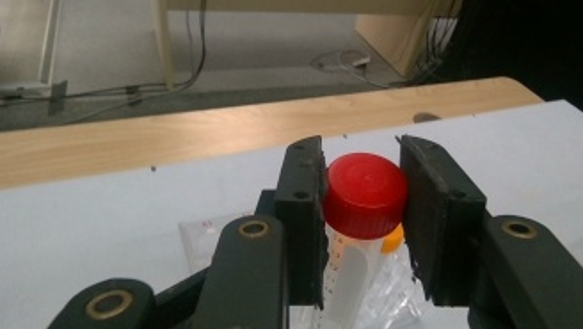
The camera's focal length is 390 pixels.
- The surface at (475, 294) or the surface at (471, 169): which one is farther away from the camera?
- The surface at (471, 169).
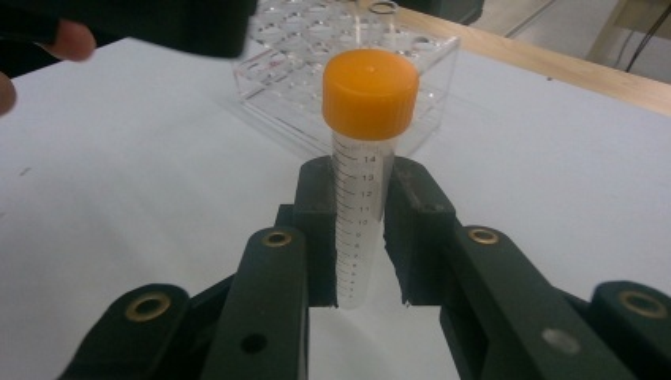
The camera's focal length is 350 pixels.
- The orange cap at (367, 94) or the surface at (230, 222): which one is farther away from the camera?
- The surface at (230, 222).
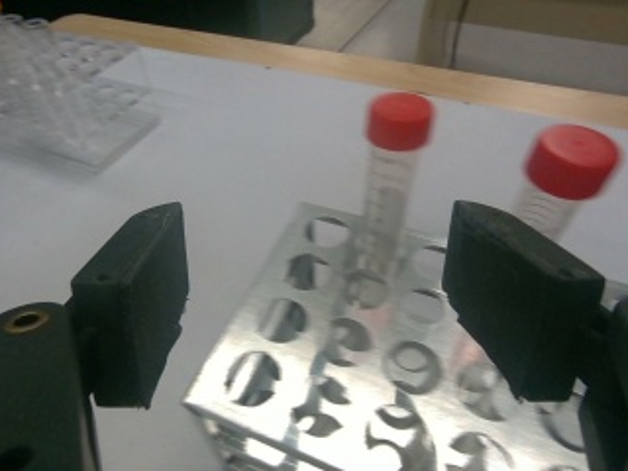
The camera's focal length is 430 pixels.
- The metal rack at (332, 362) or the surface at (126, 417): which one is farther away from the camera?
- The surface at (126, 417).
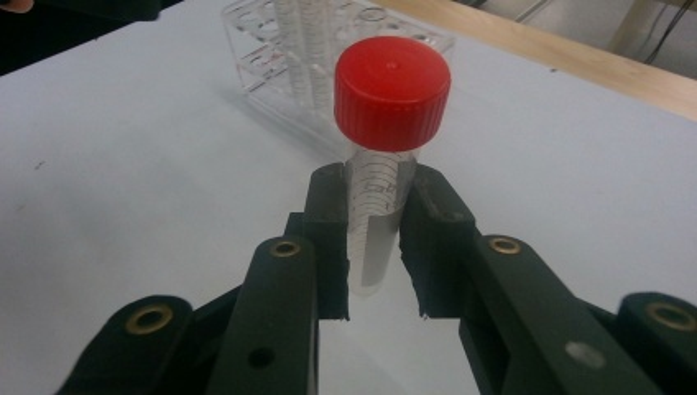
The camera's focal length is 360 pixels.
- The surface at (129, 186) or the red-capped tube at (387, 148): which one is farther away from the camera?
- The surface at (129, 186).
